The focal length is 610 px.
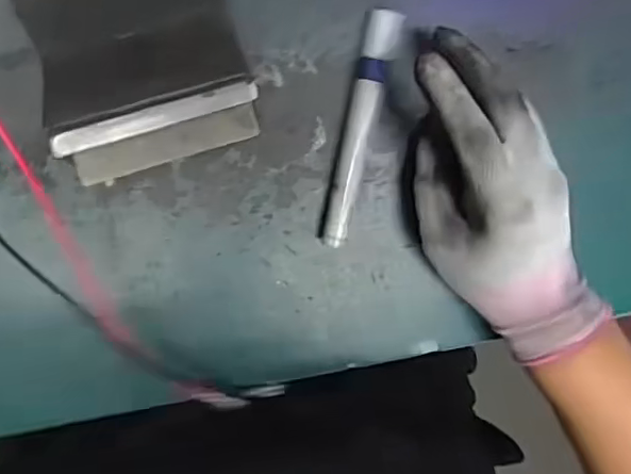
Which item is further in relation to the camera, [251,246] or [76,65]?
[251,246]

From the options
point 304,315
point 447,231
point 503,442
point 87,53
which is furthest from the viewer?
point 503,442

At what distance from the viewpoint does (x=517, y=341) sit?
38.1cm

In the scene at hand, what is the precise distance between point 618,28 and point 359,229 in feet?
1.339

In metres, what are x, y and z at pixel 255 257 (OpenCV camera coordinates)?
(-0.038, 0.012, 0.386)

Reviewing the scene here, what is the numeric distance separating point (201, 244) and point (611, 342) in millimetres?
250

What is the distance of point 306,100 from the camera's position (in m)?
0.374

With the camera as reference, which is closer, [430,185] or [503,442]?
[430,185]

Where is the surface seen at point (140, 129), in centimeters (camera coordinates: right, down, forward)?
(-8.3, -5.1, 28.4)

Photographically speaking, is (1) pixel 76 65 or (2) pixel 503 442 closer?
(1) pixel 76 65

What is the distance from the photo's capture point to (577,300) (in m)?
0.367

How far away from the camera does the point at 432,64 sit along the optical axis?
0.313 m

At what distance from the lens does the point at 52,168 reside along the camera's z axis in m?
0.351

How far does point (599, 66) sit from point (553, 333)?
40.0 cm

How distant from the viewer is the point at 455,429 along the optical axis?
49.6cm

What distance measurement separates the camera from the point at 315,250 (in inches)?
15.54

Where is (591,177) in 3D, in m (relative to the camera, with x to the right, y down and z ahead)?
(0.303, -0.068, 0.717)

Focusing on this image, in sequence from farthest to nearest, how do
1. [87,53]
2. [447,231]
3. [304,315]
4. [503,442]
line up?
[503,442] → [304,315] → [447,231] → [87,53]

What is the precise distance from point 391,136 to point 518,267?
0.357 feet

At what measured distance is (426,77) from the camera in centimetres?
31.5

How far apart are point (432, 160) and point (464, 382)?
0.993 feet

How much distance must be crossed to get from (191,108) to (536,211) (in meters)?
0.186

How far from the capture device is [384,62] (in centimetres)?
36.5
